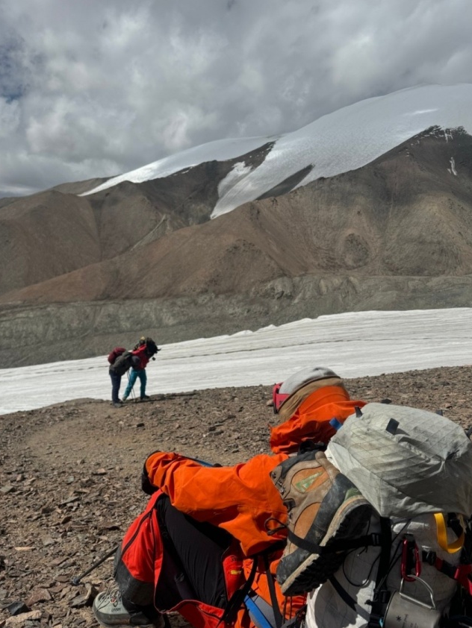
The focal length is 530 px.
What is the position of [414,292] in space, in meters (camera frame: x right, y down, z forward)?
(12.73, -1.53, 38.24)

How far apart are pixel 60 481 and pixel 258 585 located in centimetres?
453

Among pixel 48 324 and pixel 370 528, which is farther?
pixel 48 324

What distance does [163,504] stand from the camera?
115 inches

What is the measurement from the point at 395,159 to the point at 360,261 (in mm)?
22010

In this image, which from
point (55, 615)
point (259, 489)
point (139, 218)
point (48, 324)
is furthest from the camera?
point (139, 218)

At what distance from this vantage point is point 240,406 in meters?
10.0

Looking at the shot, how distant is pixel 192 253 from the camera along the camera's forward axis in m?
47.0

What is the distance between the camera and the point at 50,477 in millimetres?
6779

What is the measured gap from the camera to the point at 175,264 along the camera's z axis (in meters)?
46.2

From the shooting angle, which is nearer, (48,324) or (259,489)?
(259,489)

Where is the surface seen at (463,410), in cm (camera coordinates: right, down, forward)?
(335, 142, 790)

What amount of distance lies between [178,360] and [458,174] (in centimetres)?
5741

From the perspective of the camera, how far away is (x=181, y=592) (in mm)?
2857

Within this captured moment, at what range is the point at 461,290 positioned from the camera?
3640cm

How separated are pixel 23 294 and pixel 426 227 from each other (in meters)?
38.3

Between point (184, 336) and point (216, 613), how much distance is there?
3333 cm

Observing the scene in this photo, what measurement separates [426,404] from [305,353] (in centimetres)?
1446

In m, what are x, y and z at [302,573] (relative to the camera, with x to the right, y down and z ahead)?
(0.25, 0.97, 2.00)

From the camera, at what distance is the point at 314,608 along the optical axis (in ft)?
7.07

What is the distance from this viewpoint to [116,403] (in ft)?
39.8

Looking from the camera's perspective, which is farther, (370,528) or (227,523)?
(227,523)

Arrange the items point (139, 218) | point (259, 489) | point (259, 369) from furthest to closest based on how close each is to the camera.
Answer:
point (139, 218), point (259, 369), point (259, 489)
